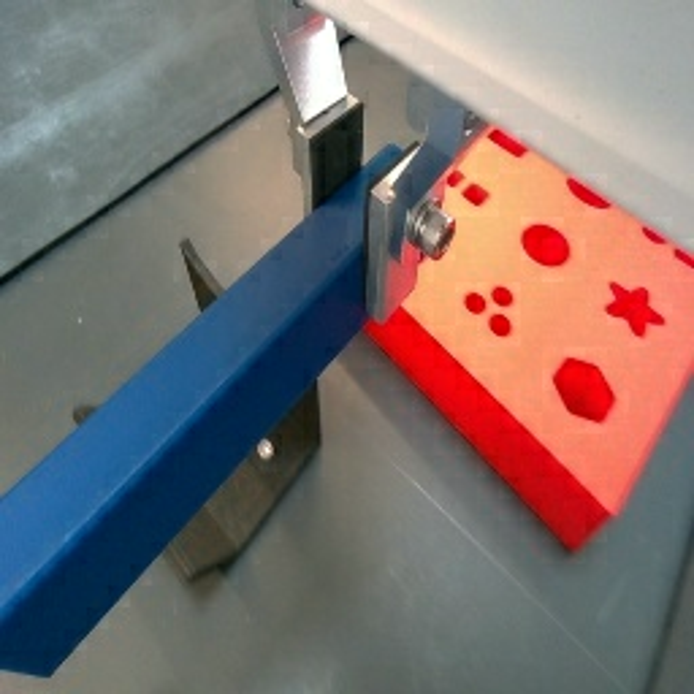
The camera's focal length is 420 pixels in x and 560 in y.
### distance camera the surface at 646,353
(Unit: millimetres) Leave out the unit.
269

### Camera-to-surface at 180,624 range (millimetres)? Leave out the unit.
245

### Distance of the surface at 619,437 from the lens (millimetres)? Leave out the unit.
242

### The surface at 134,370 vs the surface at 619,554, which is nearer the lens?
surface at 619,554

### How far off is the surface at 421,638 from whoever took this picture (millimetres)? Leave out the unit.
241

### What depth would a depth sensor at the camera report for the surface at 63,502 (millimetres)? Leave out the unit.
106

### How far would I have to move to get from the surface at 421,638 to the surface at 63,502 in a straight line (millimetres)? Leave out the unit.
203

